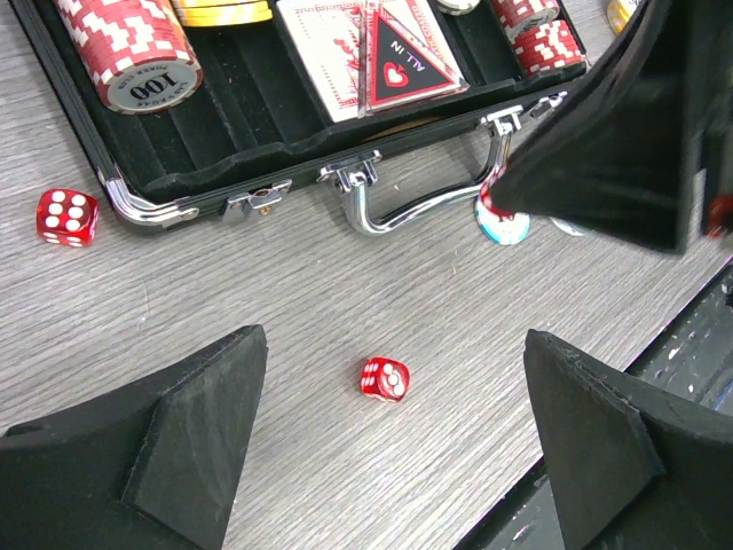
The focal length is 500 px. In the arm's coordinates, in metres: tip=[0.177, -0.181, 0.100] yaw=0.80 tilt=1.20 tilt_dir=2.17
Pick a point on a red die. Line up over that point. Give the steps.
Red die: pixel (67, 206)
Where the gripper would land: (302, 365)
Error right in the picture ~ -0.099 m
Error up in the picture ~ 0.052 m
Picture right, in the arm's axes = (cos(yaw), sin(yaw)) = (cos(0.80), sin(0.80)) = (0.697, 0.717)
Picture up, in the arm's axes = (-sin(yaw), cos(yaw)) = (-0.717, 0.697)
Move = error right * picture right + error up * picture up = -0.099 * (0.697, 0.717) + 0.052 * (-0.717, 0.697) = (-0.106, -0.035) m
Target = tip + move = (0.177, -0.181) + (-0.106, -0.035) = (0.071, -0.216) m
Distance to move = sqrt((-0.106)**2 + (-0.035)**2) = 0.112 m
Lined up already (within 0.02 m)? 0.112 >= 0.02, so no
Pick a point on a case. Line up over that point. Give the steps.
Case: pixel (231, 128)
Where the gripper would land: (302, 365)
Error right in the picture ~ -0.045 m
Error up in the picture ~ 0.096 m
Picture right, in the arm's axes = (cos(yaw), sin(yaw)) = (cos(0.80), sin(0.80)) = (0.697, 0.717)
Picture up, in the arm's axes = (-sin(yaw), cos(yaw)) = (-0.717, 0.697)
Move = error right * picture right + error up * picture up = -0.045 * (0.697, 0.717) + 0.096 * (-0.717, 0.697) = (-0.100, 0.035) m
Target = tip + move = (0.177, -0.181) + (-0.100, 0.035) = (0.077, -0.146) m
Distance to move = sqrt((-0.100)**2 + 0.035**2) = 0.106 m
Lined up already (within 0.02 m)? 0.106 >= 0.02, so no
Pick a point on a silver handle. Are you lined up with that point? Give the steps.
Silver handle: pixel (356, 174)
Where the gripper would land: (302, 365)
Error right in the picture ~ 0.011 m
Error up in the picture ~ 0.085 m
Picture right, in the arm's axes = (cos(yaw), sin(yaw)) = (cos(0.80), sin(0.80)) = (0.697, 0.717)
Picture up, in the arm's axes = (-sin(yaw), cos(yaw)) = (-0.717, 0.697)
Move = error right * picture right + error up * picture up = 0.011 * (0.697, 0.717) + 0.085 * (-0.717, 0.697) = (-0.053, 0.067) m
Target = tip + move = (0.177, -0.181) + (-0.053, 0.067) = (0.124, -0.114) m
Distance to move = sqrt((-0.053)**2 + 0.067**2) = 0.085 m
Lined up (within 0.02 m)? 0.085 >= 0.02, so no
